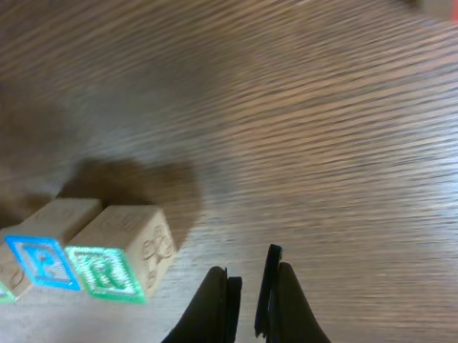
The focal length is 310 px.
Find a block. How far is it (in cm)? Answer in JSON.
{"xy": [121, 252], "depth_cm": 11.7}
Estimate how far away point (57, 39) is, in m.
0.117
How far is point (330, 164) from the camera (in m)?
0.110
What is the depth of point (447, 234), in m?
0.110
